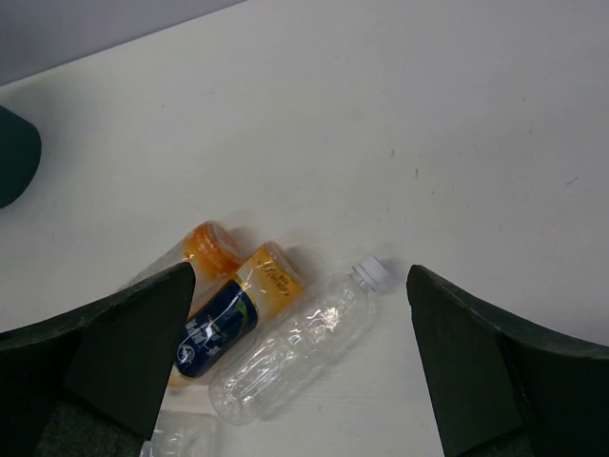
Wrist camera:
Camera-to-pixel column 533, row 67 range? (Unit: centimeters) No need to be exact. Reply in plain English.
The distance between the lens and pixel column 533, row 67 is 39 cm.
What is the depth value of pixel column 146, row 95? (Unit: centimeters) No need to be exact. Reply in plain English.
In this image, the depth of pixel column 146, row 95 is roughly 55 cm.
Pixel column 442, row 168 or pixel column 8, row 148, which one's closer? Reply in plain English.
Looking at pixel column 8, row 148 and pixel column 442, row 168, what sits nearer the lens is pixel column 442, row 168.
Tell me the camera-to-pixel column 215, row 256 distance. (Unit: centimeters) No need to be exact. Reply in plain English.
Pixel column 215, row 256 lies at roughly 38 cm from the camera.
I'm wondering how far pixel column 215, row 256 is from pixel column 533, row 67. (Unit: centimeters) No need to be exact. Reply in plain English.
Measured point to point, pixel column 533, row 67 and pixel column 215, row 256 are 39 cm apart.
